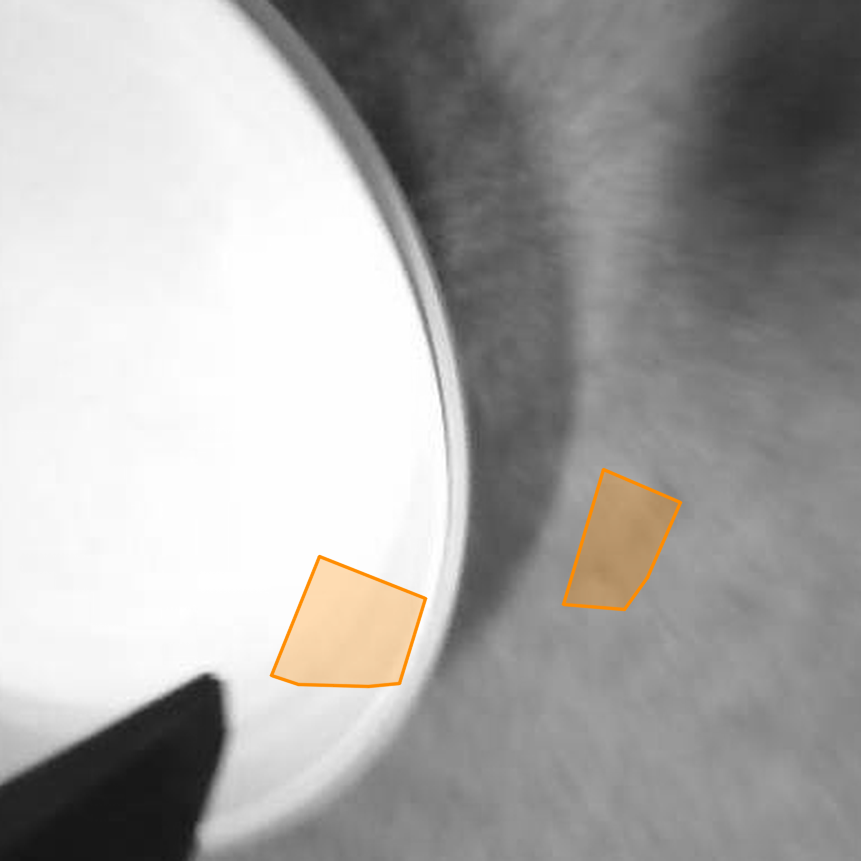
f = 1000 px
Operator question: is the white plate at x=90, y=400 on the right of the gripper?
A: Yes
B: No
B

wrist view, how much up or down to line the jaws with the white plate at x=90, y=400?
0.009 metres up

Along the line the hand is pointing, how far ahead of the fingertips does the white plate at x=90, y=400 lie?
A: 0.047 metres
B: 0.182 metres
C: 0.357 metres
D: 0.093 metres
D

